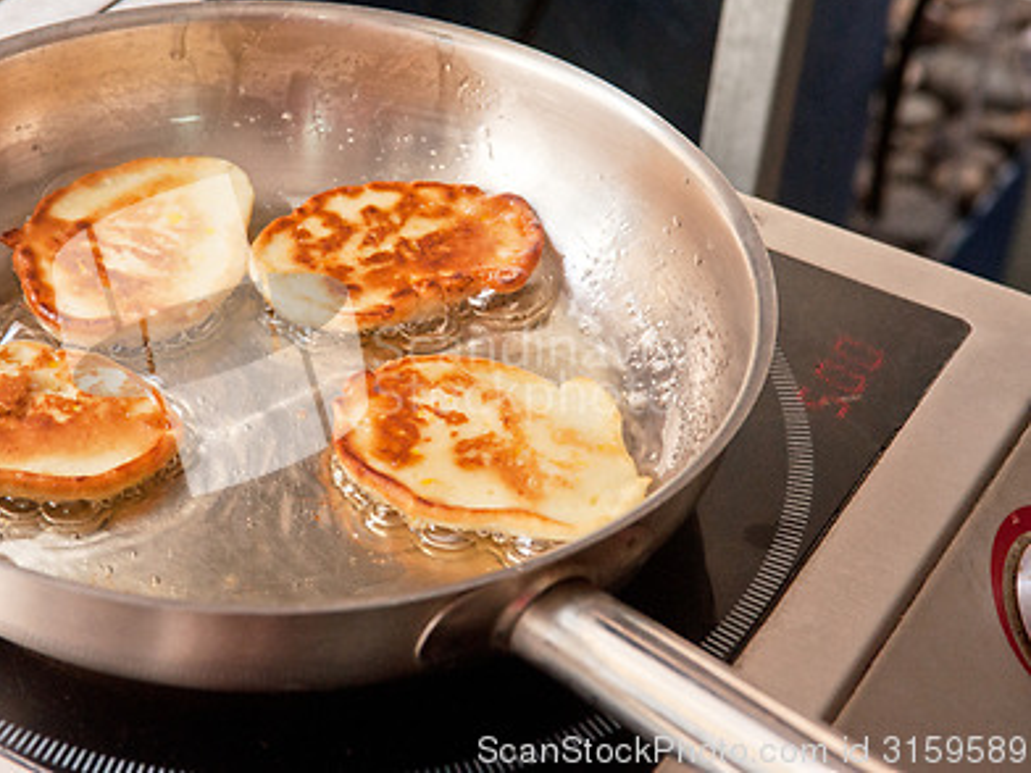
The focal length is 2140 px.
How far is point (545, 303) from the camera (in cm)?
66.7
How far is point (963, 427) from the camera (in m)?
0.62
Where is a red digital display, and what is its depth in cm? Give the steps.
Position in the image: (842, 377)
Opposite edges: (811, 408), (869, 343)
Span in the image = √((869 − 811)² + (408 − 343)²) = 87 px
Actual span ≈ 2.6 cm
Distance from the camera = focal length × actual span ÷ span in the image = 2140 × 2.6 ÷ 87 = 64.0 cm
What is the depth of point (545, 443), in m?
0.60
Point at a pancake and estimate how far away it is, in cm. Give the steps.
Position in the image: (485, 448)
Opposite edges: (335, 419), (648, 479)
Span in the image = √((648 − 335)² + (479 − 419)²) = 319 px
Actual span ≈ 8.9 cm
Distance from the camera = focal length × actual span ÷ span in the image = 2140 × 8.9 ÷ 319 = 59.7 cm
